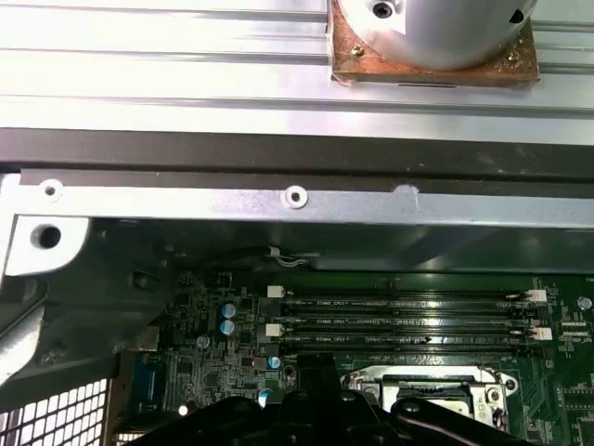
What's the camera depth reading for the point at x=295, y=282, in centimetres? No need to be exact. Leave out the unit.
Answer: 22
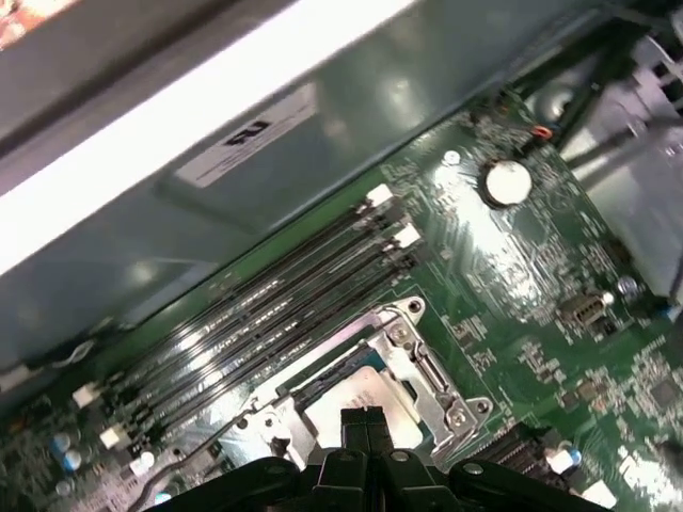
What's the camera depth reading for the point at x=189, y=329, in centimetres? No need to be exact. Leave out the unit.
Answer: 19
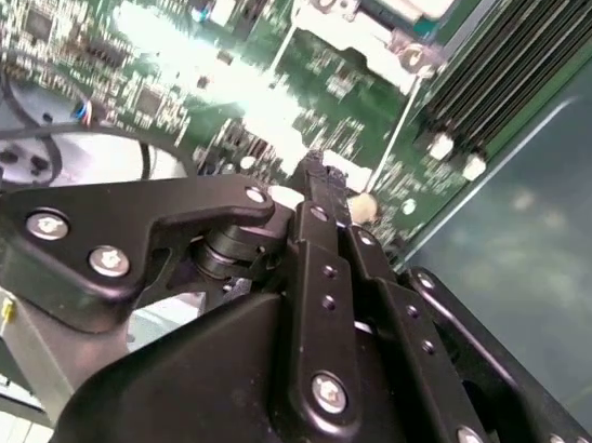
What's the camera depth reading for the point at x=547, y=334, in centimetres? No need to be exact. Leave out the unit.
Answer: 27
